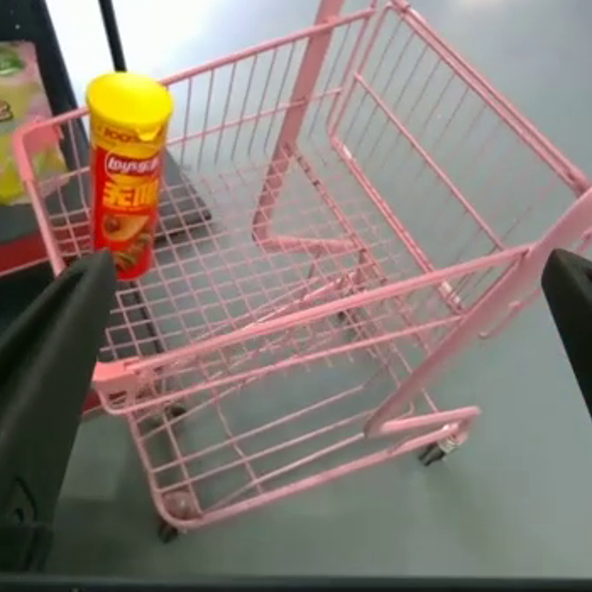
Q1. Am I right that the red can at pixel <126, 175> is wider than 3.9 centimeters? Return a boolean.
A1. True

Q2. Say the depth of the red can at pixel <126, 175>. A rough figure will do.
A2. Around 48 centimeters

